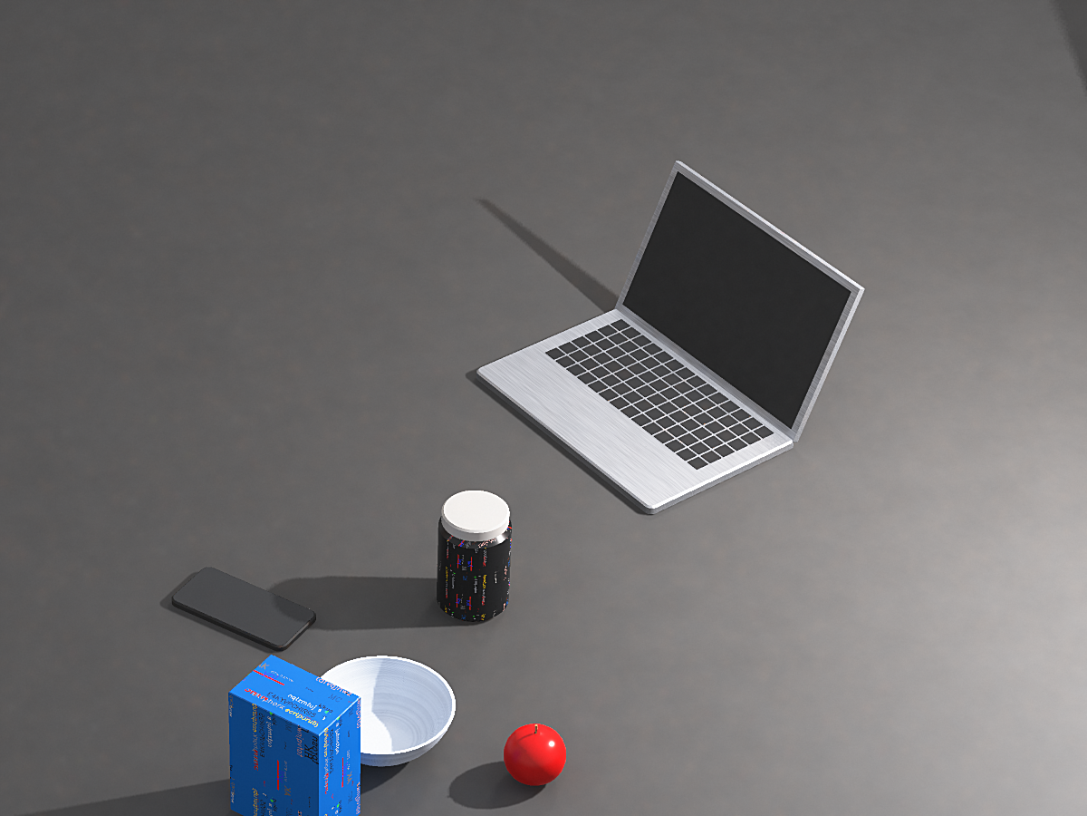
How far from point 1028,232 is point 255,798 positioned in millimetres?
1353

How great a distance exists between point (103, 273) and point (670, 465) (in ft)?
2.404

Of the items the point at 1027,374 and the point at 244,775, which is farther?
the point at 1027,374

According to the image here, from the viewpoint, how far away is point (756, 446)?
3.880 m

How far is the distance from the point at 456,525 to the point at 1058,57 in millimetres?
1377

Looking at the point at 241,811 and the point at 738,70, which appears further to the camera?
the point at 738,70

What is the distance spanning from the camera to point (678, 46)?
457.0cm

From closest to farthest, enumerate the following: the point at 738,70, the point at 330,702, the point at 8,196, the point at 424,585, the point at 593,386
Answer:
the point at 330,702, the point at 424,585, the point at 593,386, the point at 8,196, the point at 738,70

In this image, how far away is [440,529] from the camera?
3.601 meters

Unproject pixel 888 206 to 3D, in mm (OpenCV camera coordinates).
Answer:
(415, -243, 4291)

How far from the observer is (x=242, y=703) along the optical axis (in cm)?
331.7

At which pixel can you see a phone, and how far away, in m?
(244, 608), 3.636 m

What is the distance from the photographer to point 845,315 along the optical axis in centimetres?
384.2

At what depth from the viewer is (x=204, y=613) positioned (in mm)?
3628

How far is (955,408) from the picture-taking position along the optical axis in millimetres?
3969

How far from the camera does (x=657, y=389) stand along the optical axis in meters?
3.955

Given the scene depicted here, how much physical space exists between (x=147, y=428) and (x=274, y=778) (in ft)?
2.144

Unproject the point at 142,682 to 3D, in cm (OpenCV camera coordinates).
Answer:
(-39.9, 27.3, 355.2)

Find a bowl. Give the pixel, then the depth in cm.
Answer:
(396, 706), 352.4 cm
